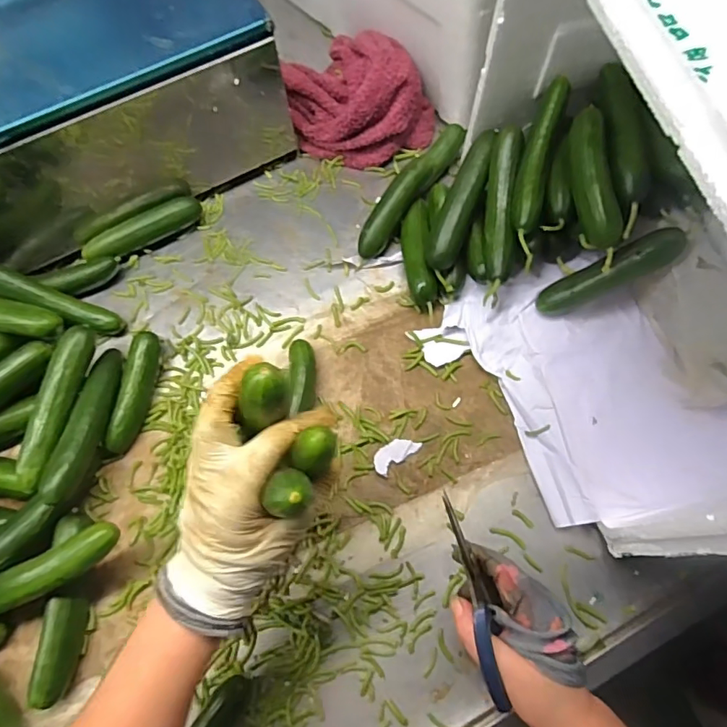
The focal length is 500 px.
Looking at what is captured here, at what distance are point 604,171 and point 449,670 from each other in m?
0.445

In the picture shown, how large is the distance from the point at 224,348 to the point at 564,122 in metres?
0.402

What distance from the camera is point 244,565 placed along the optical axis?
0.300m

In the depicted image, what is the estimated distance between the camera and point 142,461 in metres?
0.486

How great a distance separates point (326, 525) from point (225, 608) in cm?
15.9

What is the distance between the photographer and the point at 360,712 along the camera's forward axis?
0.405 m

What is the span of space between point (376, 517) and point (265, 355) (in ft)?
0.651

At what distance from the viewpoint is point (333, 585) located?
437 millimetres

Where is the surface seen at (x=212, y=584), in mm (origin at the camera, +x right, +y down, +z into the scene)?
(-89, 132, 300)

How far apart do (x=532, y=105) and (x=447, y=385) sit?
290mm

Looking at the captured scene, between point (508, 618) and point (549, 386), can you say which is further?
point (549, 386)

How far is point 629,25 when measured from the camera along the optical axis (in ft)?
0.873

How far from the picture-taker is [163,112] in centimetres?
64.0

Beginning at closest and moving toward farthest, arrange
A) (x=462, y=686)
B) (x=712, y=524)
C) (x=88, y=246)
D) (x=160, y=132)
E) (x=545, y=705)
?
(x=712, y=524)
(x=545, y=705)
(x=462, y=686)
(x=88, y=246)
(x=160, y=132)

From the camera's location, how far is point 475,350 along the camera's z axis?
50.1cm

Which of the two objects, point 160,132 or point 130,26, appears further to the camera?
point 160,132

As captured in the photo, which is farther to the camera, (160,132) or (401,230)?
(160,132)

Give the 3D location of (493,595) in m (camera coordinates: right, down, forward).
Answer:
(0.094, 0.168, 0.357)

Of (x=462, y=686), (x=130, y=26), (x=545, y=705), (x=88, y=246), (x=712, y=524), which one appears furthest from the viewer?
(x=88, y=246)

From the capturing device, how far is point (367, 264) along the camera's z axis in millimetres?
553

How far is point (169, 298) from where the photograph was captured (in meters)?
0.548

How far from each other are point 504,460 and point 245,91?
21.29 inches

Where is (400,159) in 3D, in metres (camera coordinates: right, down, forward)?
(0.045, -0.244, 0.595)
